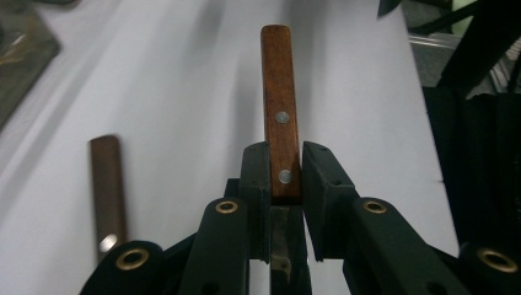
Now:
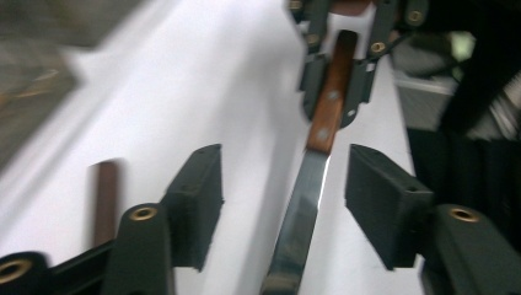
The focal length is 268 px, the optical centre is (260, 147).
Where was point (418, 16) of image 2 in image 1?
moved
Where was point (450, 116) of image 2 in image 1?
[458, 71]
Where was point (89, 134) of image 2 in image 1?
[83, 105]
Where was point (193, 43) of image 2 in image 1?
out of view
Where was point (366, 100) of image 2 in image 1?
moved
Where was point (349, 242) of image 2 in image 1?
hidden
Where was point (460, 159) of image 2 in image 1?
[470, 116]
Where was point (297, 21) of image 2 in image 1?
moved
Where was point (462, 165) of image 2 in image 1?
[473, 123]
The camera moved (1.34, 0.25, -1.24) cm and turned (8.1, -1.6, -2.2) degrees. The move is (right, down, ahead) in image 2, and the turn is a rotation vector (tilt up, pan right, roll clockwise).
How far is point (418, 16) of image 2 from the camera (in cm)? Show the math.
Same point in image 1: it moved, so can't triangulate
Depth by eye ~ 14.5 cm
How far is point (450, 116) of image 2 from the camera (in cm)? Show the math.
Same point in image 1: (458, 71)
Lens distortion: small
Corrected for the turn = (458, 71) rotated by (-8.1, 1.6, 2.2) degrees = (466, 117)
Disparity in x = 466 - 450 = 16 px
Pixels from centre = 466 - 260 = 206 px
Depth = (focal length * move right - pixels from centre * move ahead) / disparity = (268 * 1.34 - 206 * (-1.24)) / 16 = (359.12 - (-255.44)) / 16 = 614.56 / 16 = 38.4 cm
